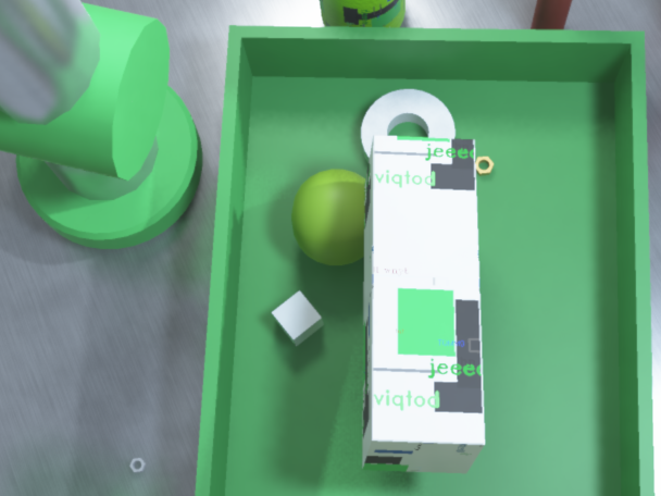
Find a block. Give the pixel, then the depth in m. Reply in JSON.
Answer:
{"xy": [298, 318], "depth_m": 0.890}

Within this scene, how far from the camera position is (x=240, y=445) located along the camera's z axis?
894 mm

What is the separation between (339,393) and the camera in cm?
90.0

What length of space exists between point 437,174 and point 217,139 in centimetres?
22.3

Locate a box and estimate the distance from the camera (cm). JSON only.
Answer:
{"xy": [422, 307], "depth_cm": 76.8}

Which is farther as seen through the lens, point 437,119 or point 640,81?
point 437,119

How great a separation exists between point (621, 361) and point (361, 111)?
27.3cm

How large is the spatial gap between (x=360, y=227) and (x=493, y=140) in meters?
0.14

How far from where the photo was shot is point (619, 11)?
3.182ft

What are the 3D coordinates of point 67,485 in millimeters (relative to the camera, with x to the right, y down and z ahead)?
(-192, 174, 896)

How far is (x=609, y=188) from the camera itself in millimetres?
929

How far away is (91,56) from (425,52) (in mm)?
281

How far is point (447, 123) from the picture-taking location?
930mm

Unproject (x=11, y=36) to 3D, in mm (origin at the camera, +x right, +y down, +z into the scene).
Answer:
(-166, -110, 637)

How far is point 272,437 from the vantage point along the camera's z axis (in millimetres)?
894

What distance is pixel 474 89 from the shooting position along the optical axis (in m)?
0.96

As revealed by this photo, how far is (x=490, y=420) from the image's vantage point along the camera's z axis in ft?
2.92
